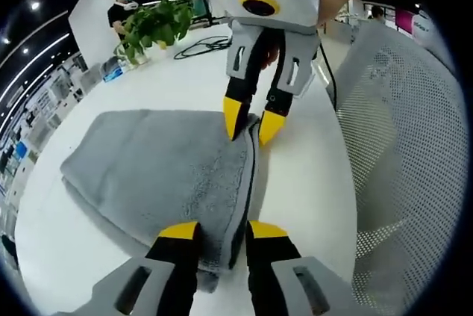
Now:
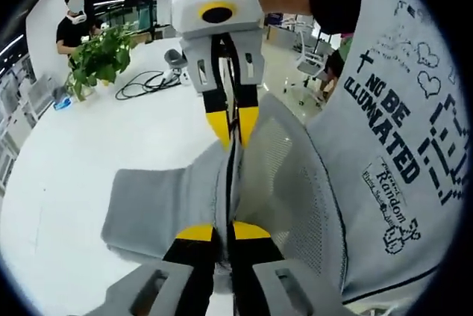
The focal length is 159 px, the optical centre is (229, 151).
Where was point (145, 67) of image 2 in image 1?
[207, 35]
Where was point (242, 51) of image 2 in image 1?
moved
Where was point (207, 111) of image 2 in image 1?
moved
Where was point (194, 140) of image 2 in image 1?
hidden
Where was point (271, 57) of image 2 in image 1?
[332, 50]
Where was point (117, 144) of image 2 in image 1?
[170, 89]
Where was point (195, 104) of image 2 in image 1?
hidden
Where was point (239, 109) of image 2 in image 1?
moved
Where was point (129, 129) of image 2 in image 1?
[188, 76]
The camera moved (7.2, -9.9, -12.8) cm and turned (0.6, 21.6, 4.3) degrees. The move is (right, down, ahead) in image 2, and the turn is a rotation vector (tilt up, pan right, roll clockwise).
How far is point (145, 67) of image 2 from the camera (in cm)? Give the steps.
Match in image 1: (207, 35)
Lens distortion: too large to triangulate
Depth ≈ 71.6 cm
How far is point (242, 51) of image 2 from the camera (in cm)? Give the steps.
Match in image 1: it moved, so can't triangulate
Depth ≈ 13.7 cm
